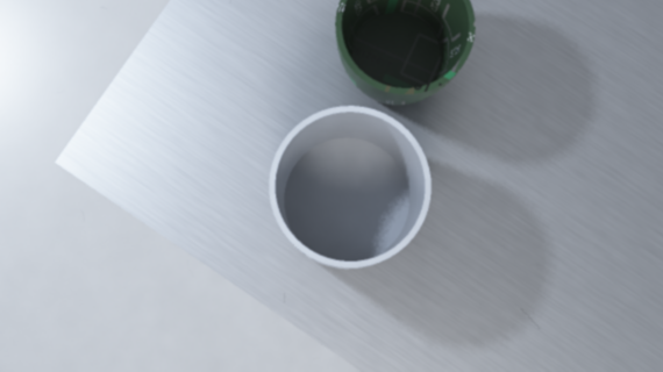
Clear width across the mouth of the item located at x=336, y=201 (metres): 0.082 m
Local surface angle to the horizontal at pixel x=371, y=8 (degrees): 82 deg
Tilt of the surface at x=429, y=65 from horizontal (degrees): 0 deg
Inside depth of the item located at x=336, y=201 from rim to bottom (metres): 0.086 m
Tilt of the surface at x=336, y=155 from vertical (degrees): 90 deg
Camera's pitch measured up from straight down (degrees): 6 deg
